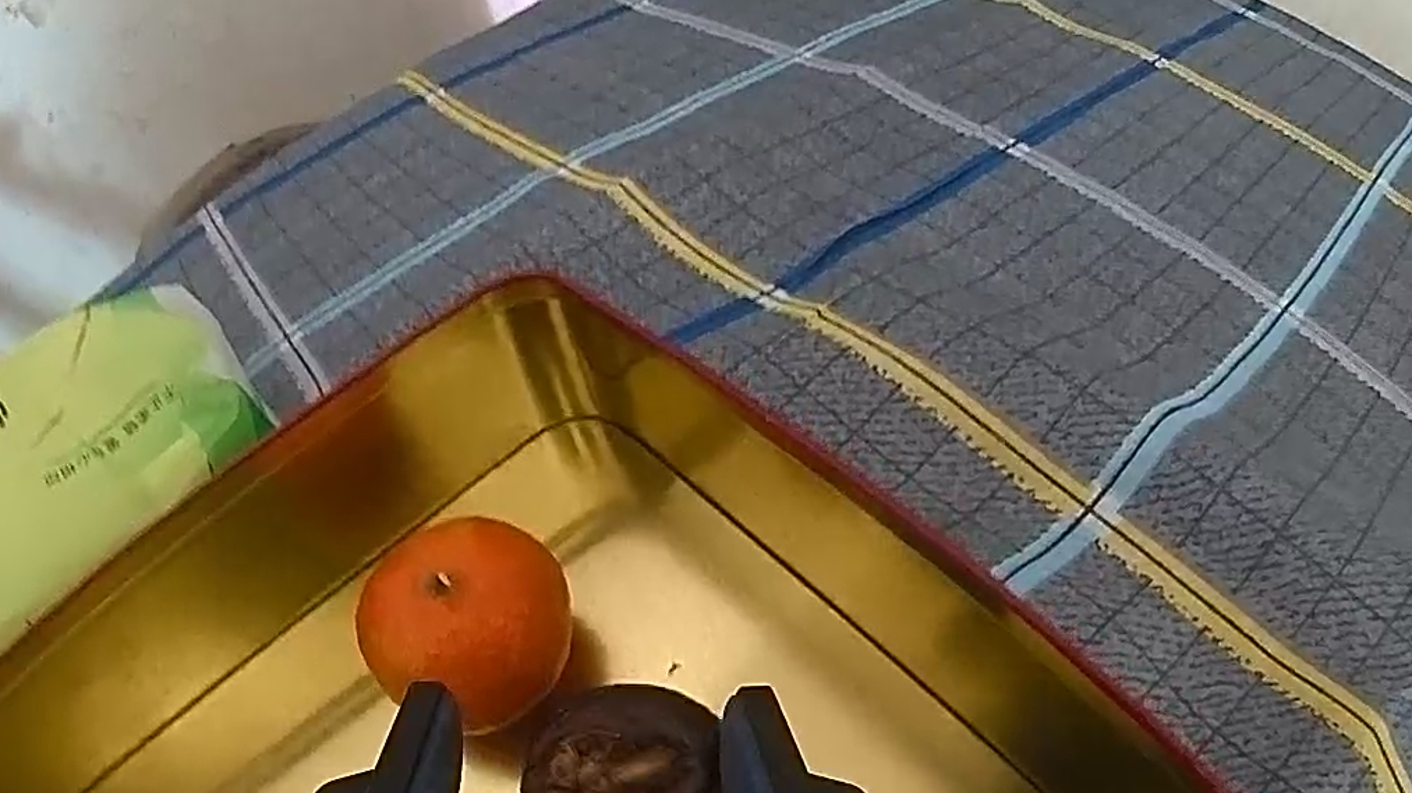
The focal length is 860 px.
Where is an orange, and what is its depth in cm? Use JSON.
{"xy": [469, 605], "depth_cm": 14.5}
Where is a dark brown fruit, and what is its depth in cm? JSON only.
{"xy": [623, 774], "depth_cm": 13.0}
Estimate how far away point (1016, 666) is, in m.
0.111
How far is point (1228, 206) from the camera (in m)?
0.203
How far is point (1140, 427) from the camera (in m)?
0.165
